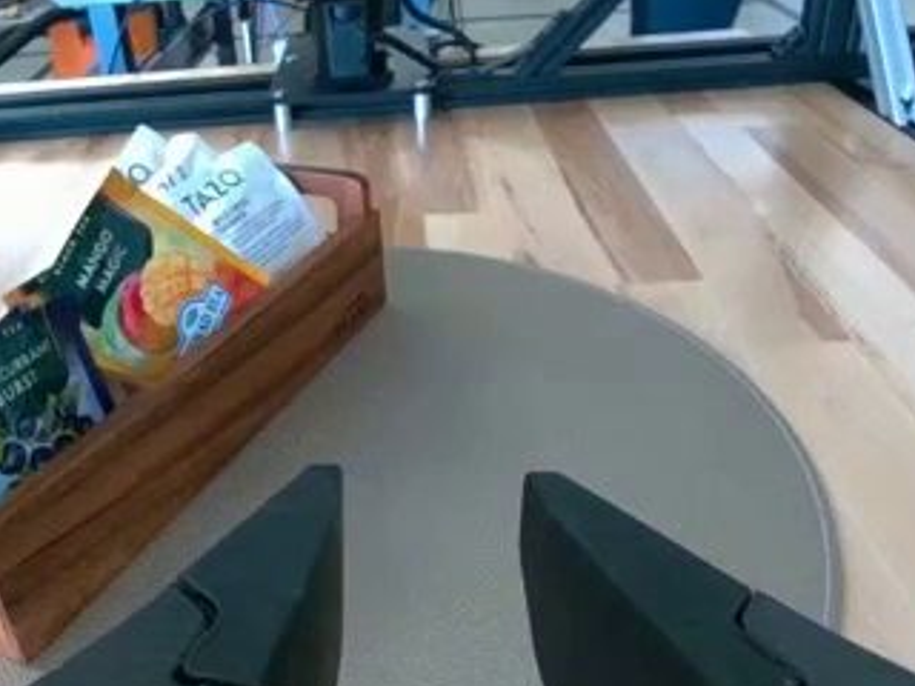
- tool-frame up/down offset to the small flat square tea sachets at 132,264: 0.03 metres down.
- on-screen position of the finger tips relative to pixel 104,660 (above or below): Above.
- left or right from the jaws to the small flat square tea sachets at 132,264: Left.
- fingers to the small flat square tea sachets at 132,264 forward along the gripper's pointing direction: 0.24 metres.
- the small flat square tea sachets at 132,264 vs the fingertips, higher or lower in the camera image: Higher.
